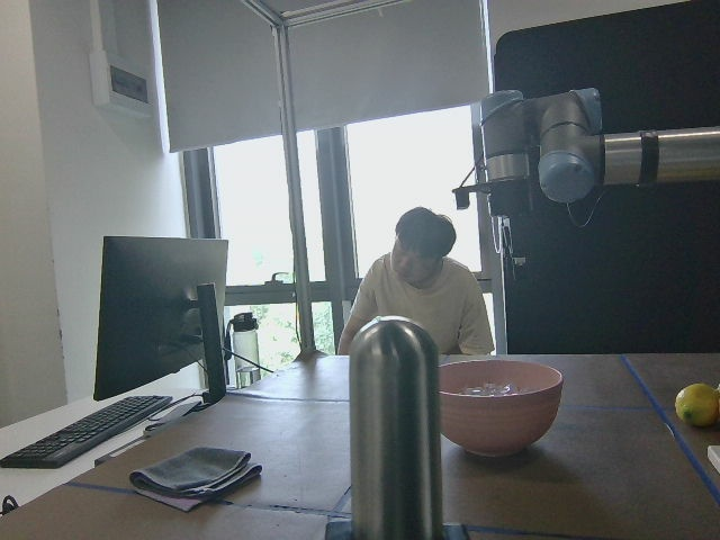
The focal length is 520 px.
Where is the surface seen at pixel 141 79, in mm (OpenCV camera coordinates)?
(-1137, -1006, 2710)

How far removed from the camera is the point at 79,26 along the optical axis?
2.389 m

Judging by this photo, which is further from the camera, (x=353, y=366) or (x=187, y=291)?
(x=187, y=291)

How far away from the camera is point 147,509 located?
2.036 ft

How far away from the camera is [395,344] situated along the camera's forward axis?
13.6 centimetres

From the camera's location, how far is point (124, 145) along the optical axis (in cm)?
263.6

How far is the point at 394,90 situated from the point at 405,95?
2.42 inches

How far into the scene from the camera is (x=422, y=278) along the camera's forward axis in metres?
1.792

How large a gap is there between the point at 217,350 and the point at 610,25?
2.005m

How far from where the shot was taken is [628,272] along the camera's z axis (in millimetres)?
2102

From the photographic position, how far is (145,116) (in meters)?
2.758

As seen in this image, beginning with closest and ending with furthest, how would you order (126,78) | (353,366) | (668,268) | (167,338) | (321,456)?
(353,366)
(321,456)
(167,338)
(668,268)
(126,78)

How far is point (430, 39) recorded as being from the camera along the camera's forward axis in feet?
8.183

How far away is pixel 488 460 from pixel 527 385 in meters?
0.157

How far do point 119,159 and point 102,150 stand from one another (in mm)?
112

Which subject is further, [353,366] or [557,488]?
[557,488]

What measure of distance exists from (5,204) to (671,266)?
9.080 feet

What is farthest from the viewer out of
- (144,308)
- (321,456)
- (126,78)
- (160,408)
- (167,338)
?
(126,78)

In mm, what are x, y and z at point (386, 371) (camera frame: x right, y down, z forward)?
(7, 25, 133)

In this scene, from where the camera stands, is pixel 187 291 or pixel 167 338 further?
pixel 187 291

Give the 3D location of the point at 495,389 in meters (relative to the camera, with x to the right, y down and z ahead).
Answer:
(0.200, 0.173, 0.774)

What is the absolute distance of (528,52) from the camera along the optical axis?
2.220 m

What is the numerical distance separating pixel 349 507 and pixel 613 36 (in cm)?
221.9
